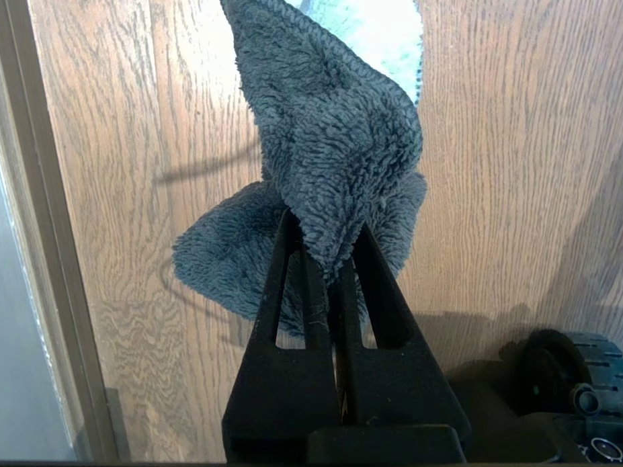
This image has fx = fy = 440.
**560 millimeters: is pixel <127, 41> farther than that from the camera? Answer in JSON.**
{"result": false}

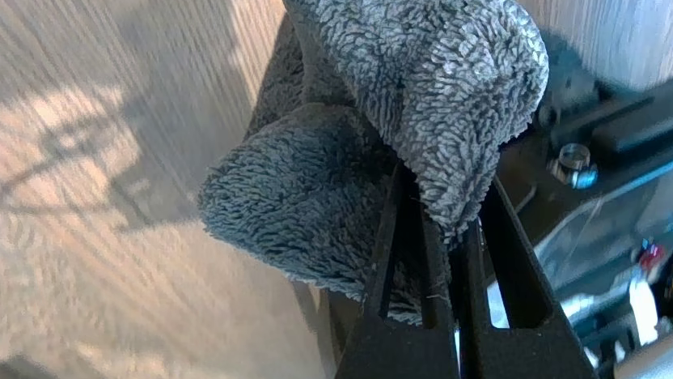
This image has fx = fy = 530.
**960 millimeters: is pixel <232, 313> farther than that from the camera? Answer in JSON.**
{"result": false}

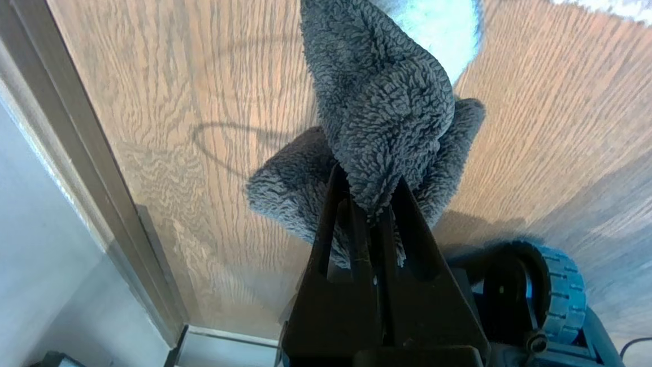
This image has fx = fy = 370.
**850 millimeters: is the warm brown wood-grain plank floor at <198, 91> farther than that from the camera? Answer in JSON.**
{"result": false}

